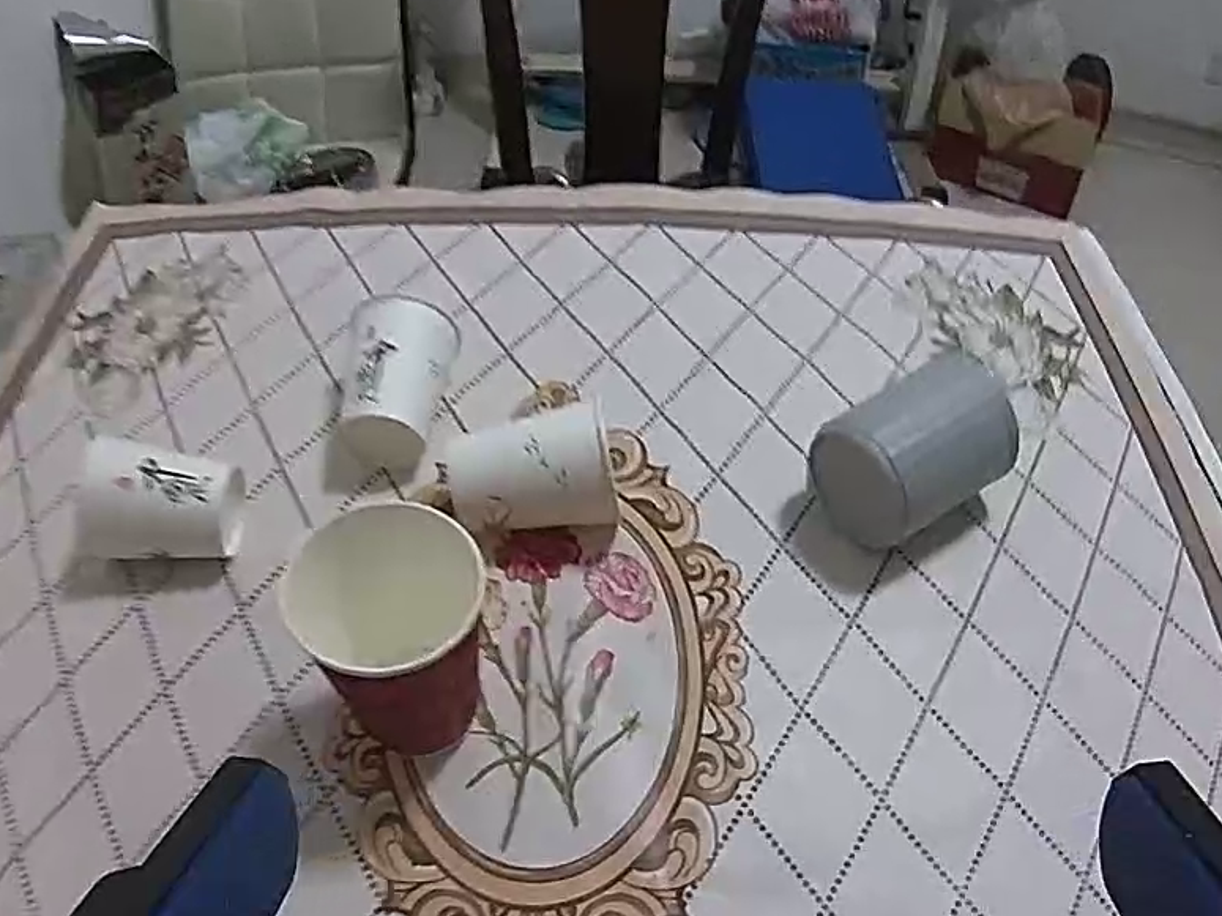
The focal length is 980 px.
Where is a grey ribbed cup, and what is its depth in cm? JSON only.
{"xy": [913, 448], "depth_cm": 50.8}
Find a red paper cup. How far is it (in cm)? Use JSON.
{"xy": [393, 626], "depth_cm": 38.6}
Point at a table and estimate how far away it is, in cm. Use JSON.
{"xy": [863, 839], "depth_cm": 43.6}
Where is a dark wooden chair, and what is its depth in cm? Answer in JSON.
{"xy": [629, 3], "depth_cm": 119.9}
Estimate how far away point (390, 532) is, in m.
0.403
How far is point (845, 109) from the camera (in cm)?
189.6
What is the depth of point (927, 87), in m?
2.154
